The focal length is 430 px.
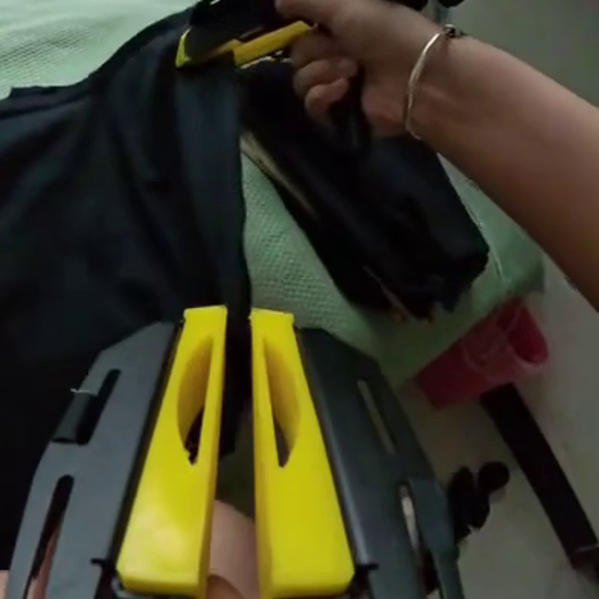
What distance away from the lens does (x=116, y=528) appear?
6.2 cm

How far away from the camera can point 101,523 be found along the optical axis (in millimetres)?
62

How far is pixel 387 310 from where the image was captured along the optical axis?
1.428ft

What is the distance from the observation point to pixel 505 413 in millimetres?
1323

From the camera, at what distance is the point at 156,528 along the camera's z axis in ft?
0.210
